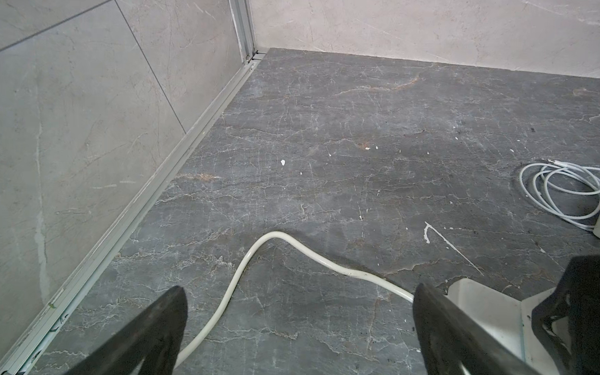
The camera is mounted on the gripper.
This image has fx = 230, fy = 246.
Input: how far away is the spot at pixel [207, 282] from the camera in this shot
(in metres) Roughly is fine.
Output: It's 0.26 m away.
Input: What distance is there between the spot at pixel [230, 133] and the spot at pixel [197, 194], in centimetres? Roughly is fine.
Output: It comes to 12 cm.
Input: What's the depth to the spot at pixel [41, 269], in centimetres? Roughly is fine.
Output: Close to 29 cm.
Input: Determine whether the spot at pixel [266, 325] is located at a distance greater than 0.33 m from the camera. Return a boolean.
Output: false
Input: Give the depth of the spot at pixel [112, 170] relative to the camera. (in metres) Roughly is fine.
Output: 0.34 m from the camera.
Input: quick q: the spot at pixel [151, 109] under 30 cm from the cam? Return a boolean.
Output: false
